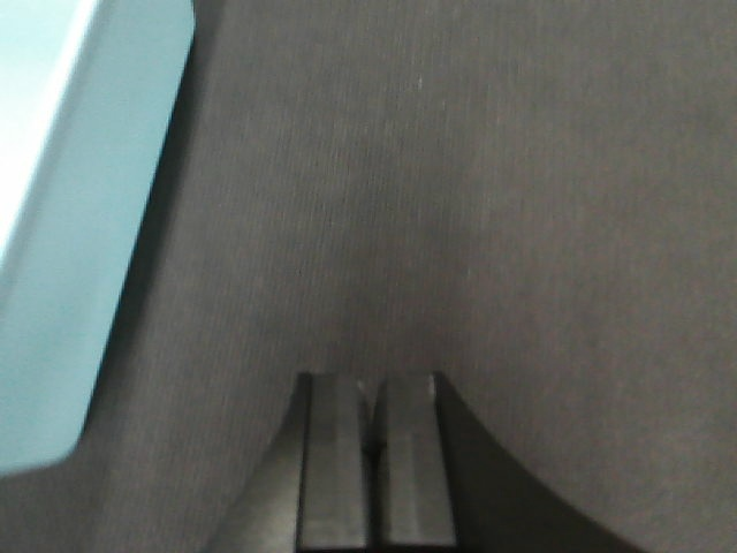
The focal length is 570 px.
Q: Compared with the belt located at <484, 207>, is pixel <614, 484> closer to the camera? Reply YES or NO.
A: YES
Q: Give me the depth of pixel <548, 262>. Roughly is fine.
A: approximately 10 in
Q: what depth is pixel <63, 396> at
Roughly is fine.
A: approximately 8 in
